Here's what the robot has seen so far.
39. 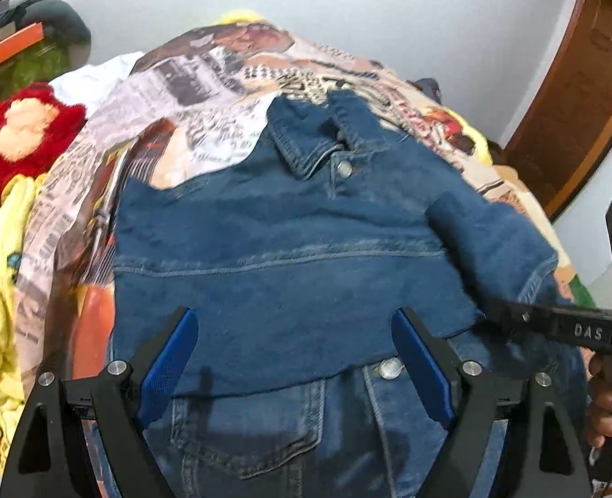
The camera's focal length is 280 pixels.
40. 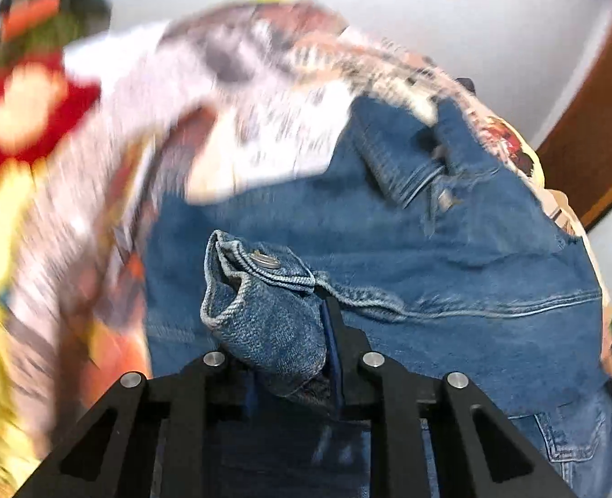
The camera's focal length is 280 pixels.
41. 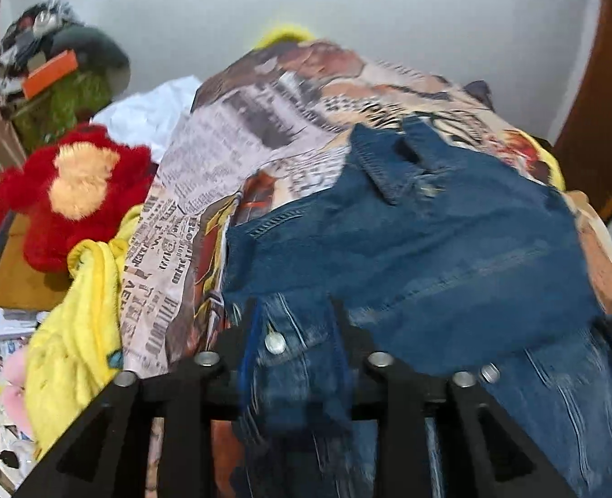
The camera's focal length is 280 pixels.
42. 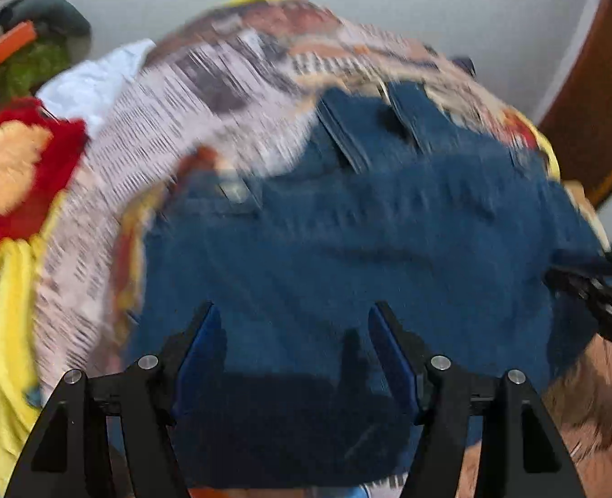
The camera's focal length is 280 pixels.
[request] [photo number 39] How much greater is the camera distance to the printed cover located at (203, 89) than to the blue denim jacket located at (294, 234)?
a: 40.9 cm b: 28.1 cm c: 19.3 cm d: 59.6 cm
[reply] c: 19.3 cm
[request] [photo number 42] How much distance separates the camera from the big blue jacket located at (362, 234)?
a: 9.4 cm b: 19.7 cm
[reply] b: 19.7 cm
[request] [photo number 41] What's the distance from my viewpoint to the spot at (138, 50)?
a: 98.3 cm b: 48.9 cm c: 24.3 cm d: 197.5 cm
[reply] a: 98.3 cm
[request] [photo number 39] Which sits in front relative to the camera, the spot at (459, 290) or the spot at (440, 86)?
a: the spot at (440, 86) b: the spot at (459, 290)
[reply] b: the spot at (459, 290)
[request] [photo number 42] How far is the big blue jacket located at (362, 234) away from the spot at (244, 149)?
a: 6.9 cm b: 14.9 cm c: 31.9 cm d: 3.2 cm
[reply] b: 14.9 cm
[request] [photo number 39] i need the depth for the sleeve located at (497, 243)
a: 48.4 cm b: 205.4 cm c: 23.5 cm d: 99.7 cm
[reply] c: 23.5 cm
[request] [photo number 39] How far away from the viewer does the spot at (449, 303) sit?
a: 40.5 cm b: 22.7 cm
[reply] b: 22.7 cm
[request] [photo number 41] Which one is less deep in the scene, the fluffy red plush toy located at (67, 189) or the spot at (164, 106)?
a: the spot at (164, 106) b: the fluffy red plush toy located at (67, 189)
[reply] b: the fluffy red plush toy located at (67, 189)
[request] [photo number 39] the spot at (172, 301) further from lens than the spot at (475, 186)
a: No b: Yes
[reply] a: No
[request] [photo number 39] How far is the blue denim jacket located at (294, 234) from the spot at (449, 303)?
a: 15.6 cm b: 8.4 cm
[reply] a: 15.6 cm
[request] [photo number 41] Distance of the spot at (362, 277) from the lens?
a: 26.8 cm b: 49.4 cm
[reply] a: 26.8 cm
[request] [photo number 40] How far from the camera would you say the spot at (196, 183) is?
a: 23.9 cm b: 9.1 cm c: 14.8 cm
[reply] a: 23.9 cm
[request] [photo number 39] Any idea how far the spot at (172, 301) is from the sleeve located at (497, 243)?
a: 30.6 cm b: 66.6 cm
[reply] a: 30.6 cm
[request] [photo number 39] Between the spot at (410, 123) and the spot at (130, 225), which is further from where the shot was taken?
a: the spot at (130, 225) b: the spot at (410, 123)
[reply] b: the spot at (410, 123)
